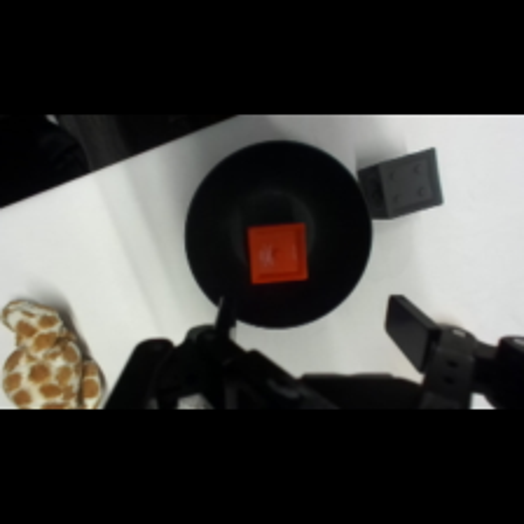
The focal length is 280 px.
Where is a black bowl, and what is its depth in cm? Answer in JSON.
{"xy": [272, 183], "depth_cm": 31.8}
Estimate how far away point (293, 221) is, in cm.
32.7
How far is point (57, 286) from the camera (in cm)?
33.1
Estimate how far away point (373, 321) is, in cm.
35.3
